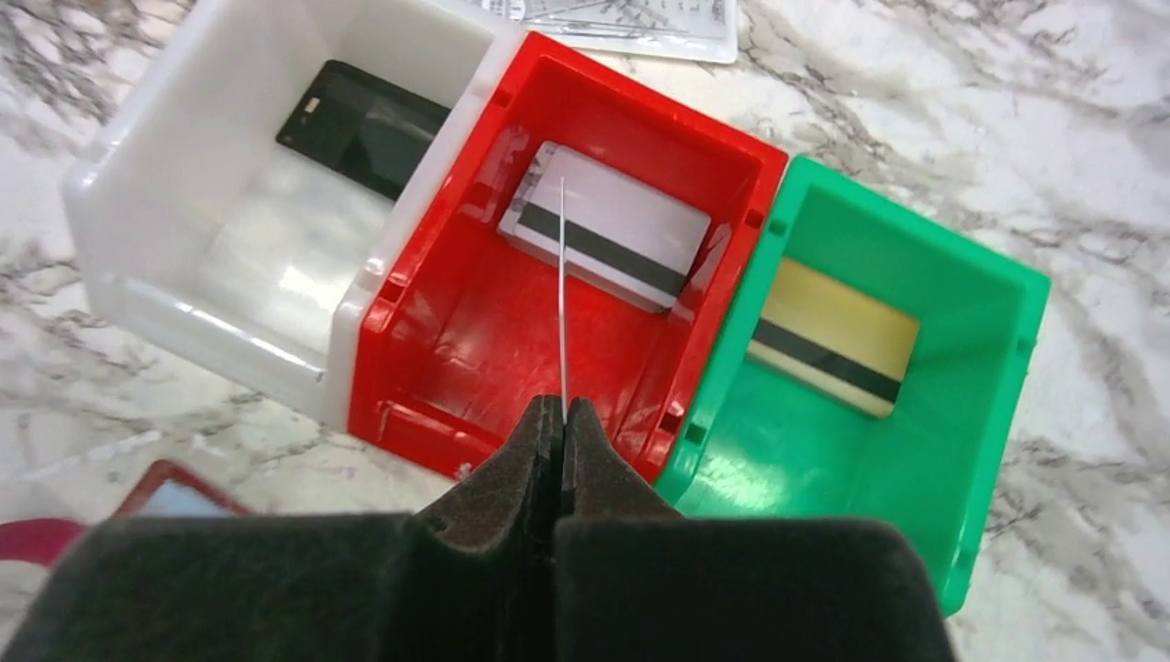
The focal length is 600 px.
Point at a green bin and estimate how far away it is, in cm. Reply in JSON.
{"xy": [781, 454], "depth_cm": 29.8}
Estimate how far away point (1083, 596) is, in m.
0.302
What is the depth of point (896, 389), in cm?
29.7
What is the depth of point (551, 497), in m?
0.091
